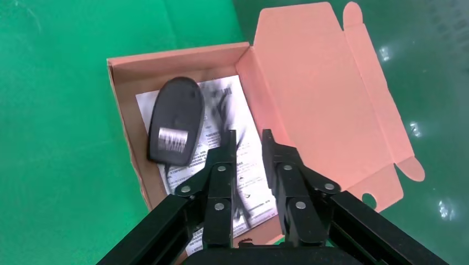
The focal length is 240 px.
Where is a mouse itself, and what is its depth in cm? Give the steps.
Pixel: (176, 121)
Edge pixels: (168, 164), (185, 77)
Apparent size = sqrt((185 - 168)^2 + (164 - 77)^2) = 89 px
Actual size ≈ 10.2 cm
Distance from the camera = focal length * actual size / apparent size = 240 * 10.2 / 89 = 27.5 cm
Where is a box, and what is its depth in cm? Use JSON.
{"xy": [308, 70], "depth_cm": 33.5}
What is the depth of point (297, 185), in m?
0.098
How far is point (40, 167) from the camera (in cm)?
23.3
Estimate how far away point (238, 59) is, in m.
0.337
